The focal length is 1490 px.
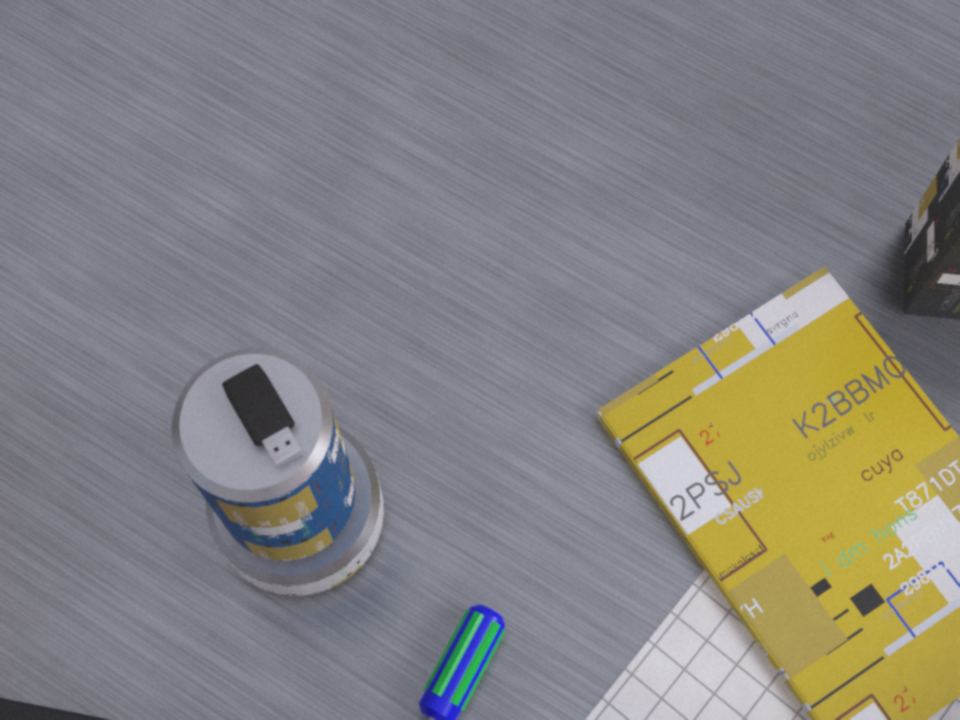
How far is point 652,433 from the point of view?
2.485ft

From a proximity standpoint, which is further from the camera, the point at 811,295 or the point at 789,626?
the point at 811,295

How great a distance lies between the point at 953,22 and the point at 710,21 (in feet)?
0.45

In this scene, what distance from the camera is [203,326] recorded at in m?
0.79

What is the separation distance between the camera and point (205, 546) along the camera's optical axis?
0.75 meters

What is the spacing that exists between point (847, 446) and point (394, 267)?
25.4 centimetres

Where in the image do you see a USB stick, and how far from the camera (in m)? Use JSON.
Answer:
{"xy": [263, 413], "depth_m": 0.601}

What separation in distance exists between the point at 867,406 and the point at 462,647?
0.24 metres

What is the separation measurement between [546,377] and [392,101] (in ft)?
0.60

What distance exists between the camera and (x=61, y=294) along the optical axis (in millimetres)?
795

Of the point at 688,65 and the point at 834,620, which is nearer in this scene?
the point at 834,620

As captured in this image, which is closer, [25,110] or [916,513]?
[916,513]

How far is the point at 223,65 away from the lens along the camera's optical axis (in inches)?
33.14

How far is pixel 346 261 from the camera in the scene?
2.629 feet

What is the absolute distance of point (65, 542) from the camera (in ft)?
2.46

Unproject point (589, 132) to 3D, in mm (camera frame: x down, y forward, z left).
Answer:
(-126, 827, -61)

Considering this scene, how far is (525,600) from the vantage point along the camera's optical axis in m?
0.74

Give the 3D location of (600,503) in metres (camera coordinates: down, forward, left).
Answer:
(0.073, 0.756, -0.061)
